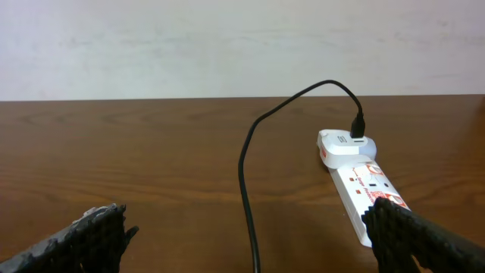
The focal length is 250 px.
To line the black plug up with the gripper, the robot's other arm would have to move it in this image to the left.
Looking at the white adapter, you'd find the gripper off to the left in this shot.
